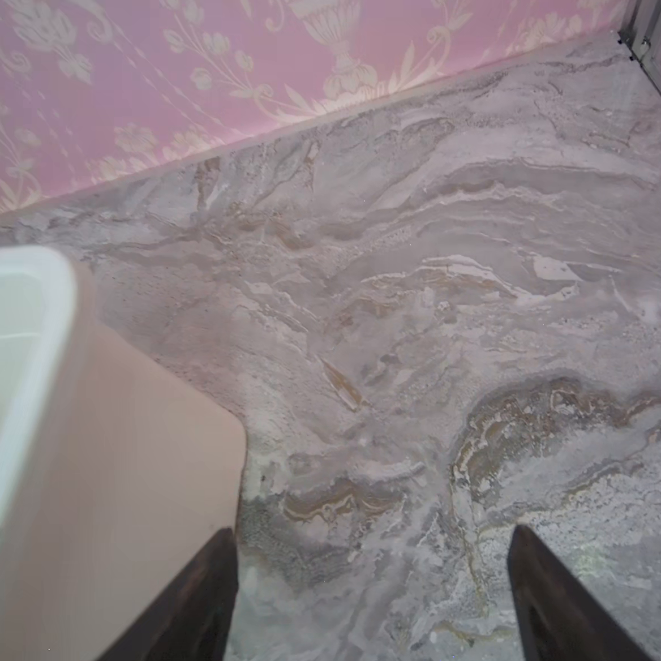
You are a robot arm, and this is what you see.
Query: sideways move needed to align with the white plastic bin near 18,446? Answer in m.
Result: 0.110 to the left
Query: Robot, how far forward along the gripper's pointing direction is the white plastic bin near 18,446 from your fingertips? Answer in m. Number only.
Result: 0.028
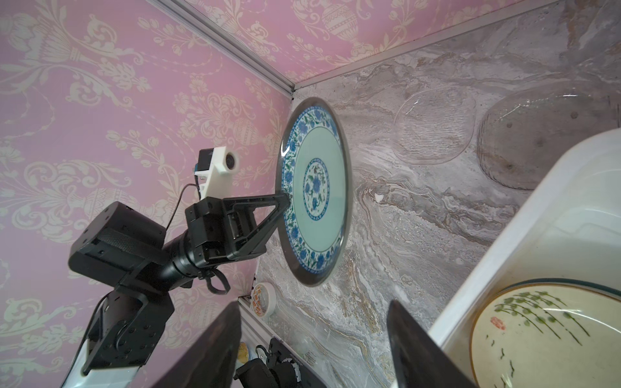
Query: sideways move needed to align with the cream floral plate near 546,336? Answer in m.
Result: 0.264 to the right
Query: Robot, how far forward along the gripper's pointing direction is the cream floral plate near 546,336 from your fingertips? Answer in m. Number only.
Result: 0.090
